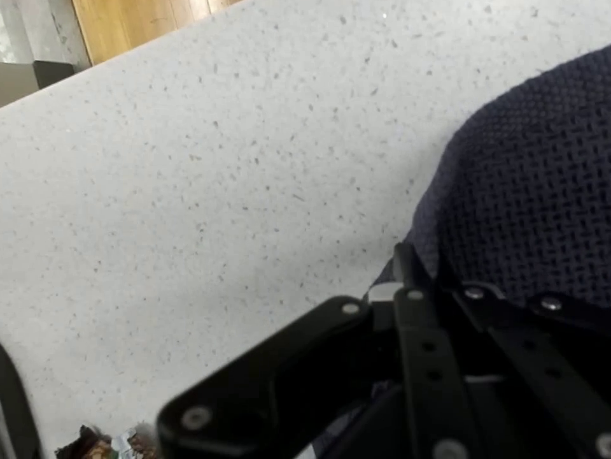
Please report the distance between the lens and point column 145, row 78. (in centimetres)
24.1 centimetres
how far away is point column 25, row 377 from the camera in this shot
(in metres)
0.365 metres
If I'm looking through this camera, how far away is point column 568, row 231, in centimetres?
16.2 centimetres
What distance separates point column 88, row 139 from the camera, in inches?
10.7 inches
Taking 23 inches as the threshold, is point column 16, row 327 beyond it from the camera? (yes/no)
no
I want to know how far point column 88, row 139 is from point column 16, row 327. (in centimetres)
17.2 centimetres
